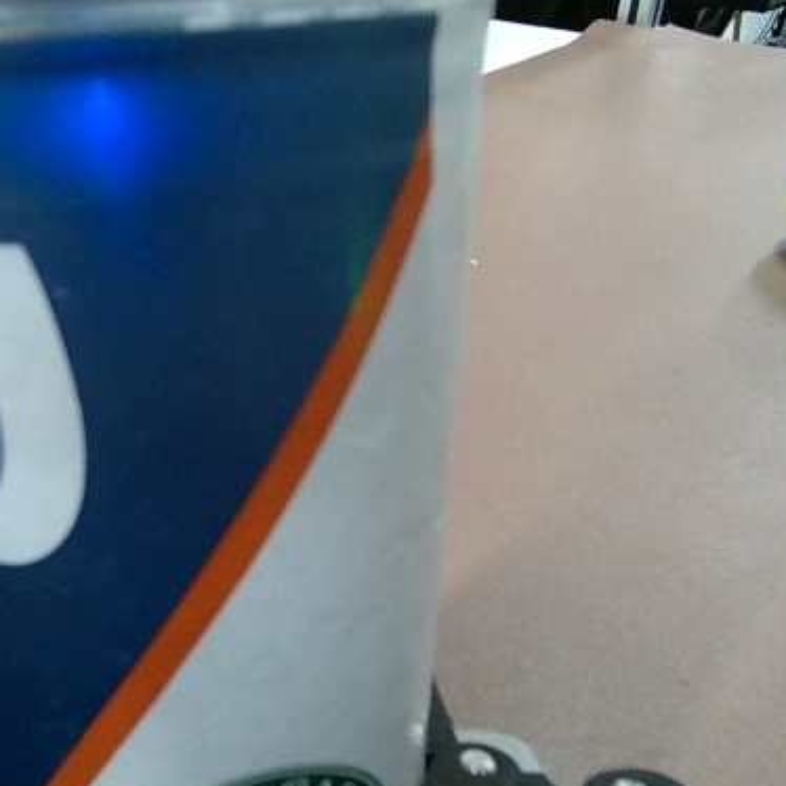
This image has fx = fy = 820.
For a straight-on approach to the can near x=143, y=440, shift the end effector zero inches left and three inches up.
